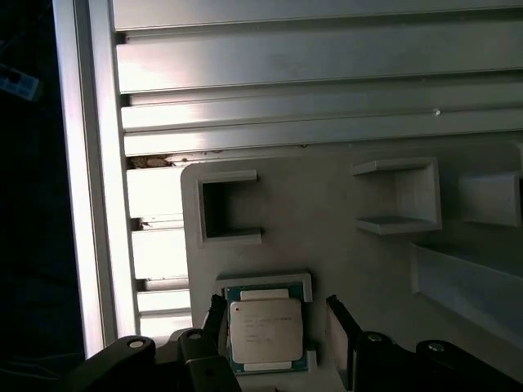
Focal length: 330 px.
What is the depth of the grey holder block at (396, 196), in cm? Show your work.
Real size ~ 3.8 cm
Edges: (394, 160), (399, 233)
Apparent size = sqrt((399 - 394)**2 + (233 - 160)**2) = 73 px
Depth = focal length * real size / apparent size = 330 * 3.8 / 73 = 17.2 cm
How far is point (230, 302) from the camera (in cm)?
19.2
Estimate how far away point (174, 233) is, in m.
0.209
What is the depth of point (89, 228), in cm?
20.7
